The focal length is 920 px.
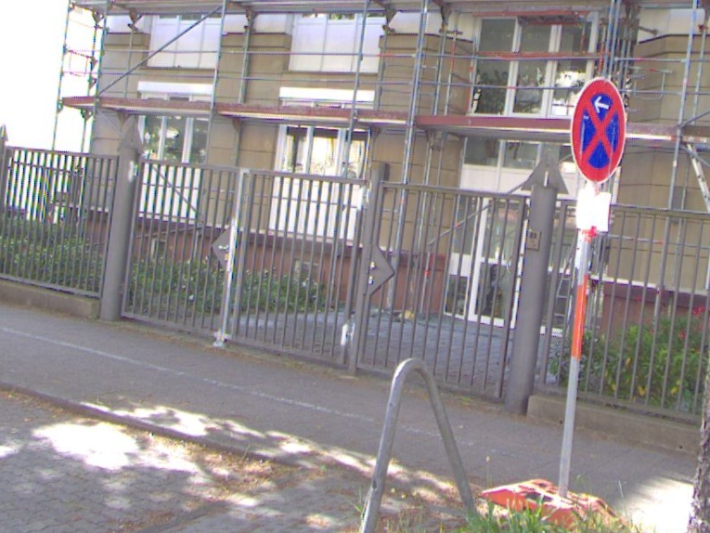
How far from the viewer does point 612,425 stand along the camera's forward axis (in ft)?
25.7

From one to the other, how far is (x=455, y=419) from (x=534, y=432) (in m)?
0.68

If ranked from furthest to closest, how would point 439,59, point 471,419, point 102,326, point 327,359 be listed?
point 439,59 → point 102,326 → point 327,359 → point 471,419

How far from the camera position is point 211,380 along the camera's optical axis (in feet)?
28.0

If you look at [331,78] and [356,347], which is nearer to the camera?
[356,347]

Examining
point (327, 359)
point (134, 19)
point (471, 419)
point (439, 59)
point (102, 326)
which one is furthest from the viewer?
point (134, 19)

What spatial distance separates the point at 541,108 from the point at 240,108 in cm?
536

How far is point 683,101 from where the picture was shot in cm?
1342

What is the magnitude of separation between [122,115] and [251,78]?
3.11 meters

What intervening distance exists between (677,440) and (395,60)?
1008 cm

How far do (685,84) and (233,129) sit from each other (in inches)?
343

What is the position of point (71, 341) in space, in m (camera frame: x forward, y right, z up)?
(9.75, -2.93, -0.75)

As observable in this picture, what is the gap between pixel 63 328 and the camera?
35.3 ft

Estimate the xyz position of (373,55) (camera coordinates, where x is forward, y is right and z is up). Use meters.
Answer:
(16.68, 0.37, 3.71)

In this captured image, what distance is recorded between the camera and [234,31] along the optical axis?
59.5ft

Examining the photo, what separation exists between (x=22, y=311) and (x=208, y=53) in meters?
8.53

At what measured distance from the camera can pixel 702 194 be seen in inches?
521

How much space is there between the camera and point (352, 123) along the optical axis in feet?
50.1

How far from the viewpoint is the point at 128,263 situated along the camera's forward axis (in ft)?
37.1

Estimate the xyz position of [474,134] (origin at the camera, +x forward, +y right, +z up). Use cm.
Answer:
(1469, 195, 206)

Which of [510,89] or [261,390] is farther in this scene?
[510,89]

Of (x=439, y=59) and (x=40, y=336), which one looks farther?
(x=439, y=59)

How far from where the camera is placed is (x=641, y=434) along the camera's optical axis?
7.70 meters
